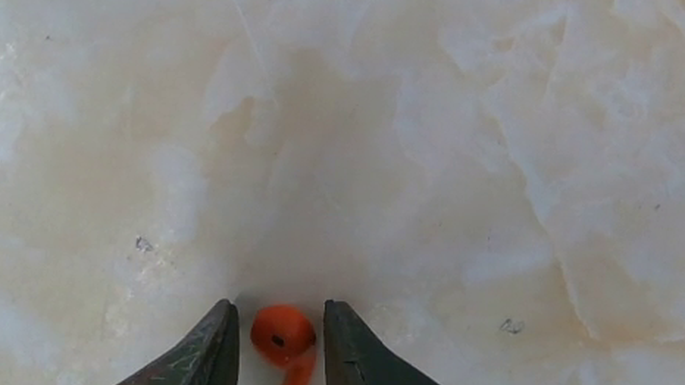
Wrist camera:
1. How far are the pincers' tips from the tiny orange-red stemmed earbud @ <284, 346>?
approximately 10 millimetres
